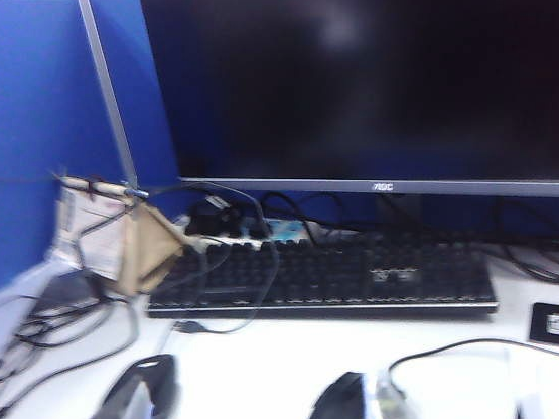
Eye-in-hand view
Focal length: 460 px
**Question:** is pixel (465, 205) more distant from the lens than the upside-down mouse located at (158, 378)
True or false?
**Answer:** True

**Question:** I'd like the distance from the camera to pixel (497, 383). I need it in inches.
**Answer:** ~16.9 inches

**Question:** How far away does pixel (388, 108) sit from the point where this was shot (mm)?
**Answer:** ~516 millimetres

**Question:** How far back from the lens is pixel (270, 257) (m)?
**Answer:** ~0.627 metres

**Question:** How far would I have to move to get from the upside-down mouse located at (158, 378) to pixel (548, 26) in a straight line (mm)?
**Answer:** ~499 millimetres

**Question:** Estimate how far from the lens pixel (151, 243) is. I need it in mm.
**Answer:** ~673 millimetres

